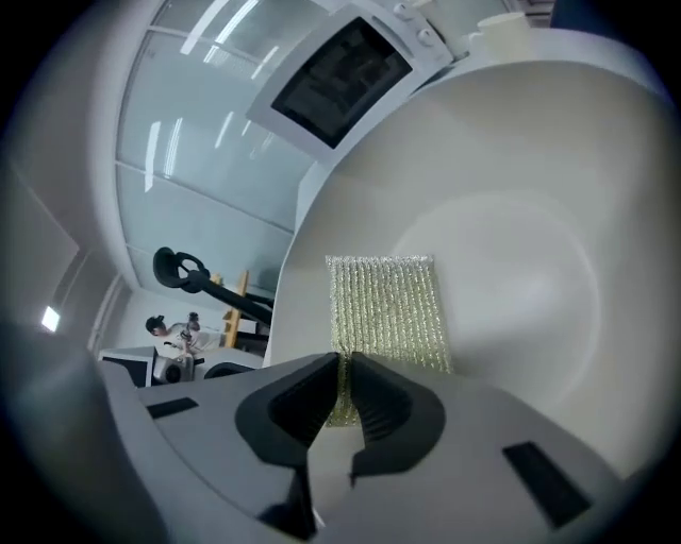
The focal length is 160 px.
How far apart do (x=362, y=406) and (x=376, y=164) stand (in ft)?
0.706

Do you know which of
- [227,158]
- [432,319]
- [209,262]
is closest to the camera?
[432,319]

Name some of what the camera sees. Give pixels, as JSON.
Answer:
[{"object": "yellow-green mesh scrubber", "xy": [384, 313]}]

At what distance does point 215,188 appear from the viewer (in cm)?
105.1

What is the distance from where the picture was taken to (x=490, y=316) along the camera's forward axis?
90 mm

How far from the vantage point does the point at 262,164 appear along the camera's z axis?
1023mm

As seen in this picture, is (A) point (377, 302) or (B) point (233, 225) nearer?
(A) point (377, 302)

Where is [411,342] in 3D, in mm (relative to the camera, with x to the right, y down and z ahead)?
(50, 53, 112)

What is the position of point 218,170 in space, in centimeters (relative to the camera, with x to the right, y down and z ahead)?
(-100.0, -81.4, 95.2)

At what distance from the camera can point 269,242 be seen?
162.1 cm

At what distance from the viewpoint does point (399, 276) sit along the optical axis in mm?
124

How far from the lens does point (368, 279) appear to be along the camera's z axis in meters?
0.123

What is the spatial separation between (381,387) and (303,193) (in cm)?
68.3

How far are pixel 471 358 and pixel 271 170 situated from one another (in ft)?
4.852

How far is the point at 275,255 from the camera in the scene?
1.779 meters

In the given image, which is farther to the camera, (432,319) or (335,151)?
(335,151)

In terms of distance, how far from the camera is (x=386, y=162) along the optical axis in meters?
0.148

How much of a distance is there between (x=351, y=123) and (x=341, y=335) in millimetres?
400
